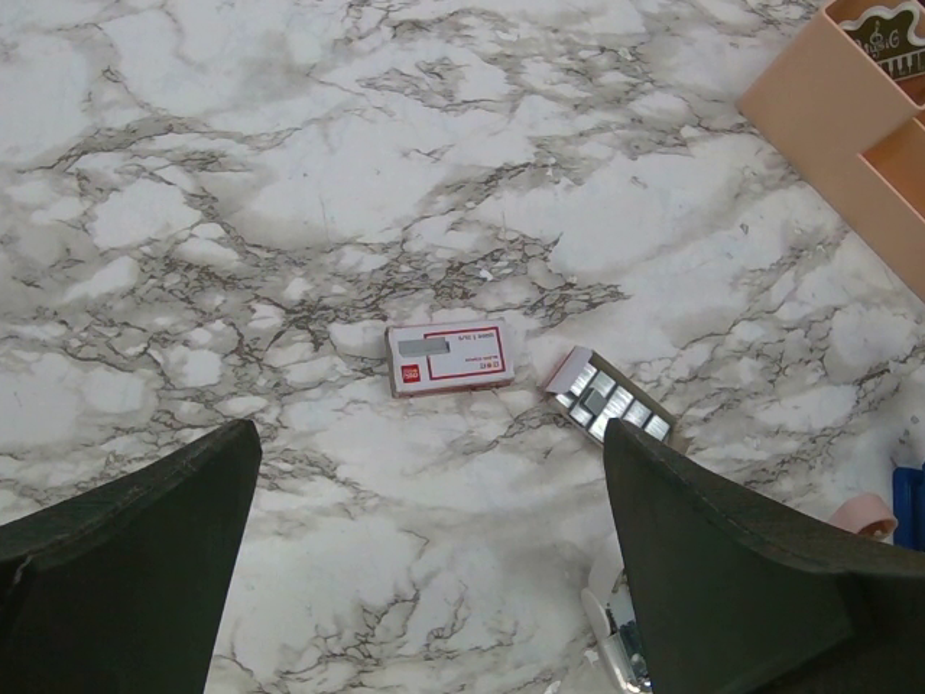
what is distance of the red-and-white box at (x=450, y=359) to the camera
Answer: About 13.7 in
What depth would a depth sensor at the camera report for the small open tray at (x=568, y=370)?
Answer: About 14.5 in
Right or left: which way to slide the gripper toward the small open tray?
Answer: Right
